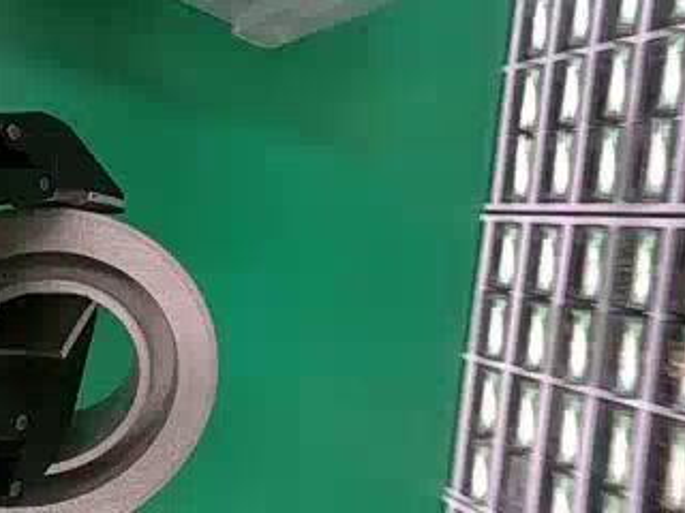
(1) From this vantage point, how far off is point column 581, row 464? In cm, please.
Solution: Point column 581, row 464 sits about 44.7 cm away.
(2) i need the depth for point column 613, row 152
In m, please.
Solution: 0.455 m from the camera.
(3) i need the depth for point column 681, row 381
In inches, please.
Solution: The depth is 15.7 in.
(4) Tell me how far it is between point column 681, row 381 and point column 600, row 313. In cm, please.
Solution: The distance is about 8.0 cm.
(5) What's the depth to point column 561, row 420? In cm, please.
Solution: Close to 46.3 cm.
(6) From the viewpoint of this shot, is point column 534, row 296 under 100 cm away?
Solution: Yes
